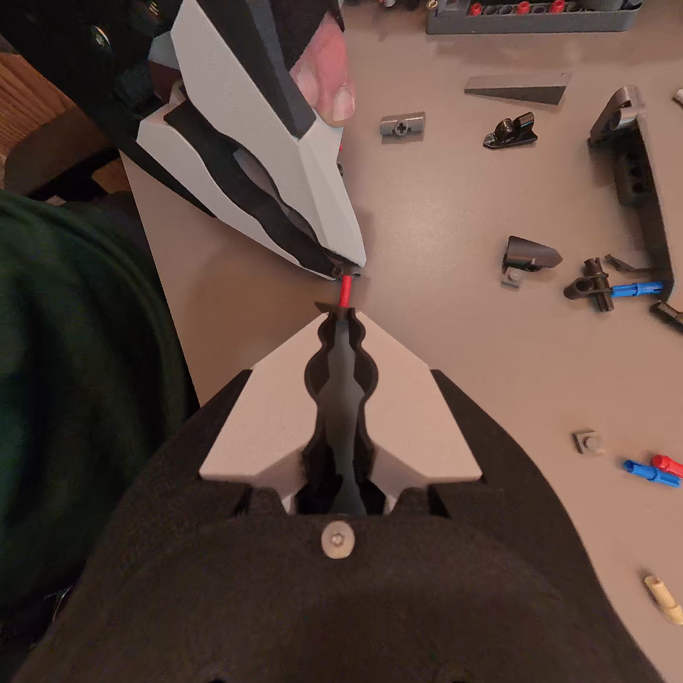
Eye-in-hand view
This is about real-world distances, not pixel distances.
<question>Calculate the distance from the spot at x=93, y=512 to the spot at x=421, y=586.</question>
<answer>18.4 centimeters.</answer>
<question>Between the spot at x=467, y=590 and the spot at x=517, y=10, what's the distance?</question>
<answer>25.1 centimeters.</answer>
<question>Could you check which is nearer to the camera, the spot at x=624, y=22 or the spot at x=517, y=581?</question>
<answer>The spot at x=517, y=581.</answer>
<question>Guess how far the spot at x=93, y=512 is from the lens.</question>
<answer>15.0 centimeters.</answer>
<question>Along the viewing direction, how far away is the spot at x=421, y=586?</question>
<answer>4.4 centimeters.</answer>
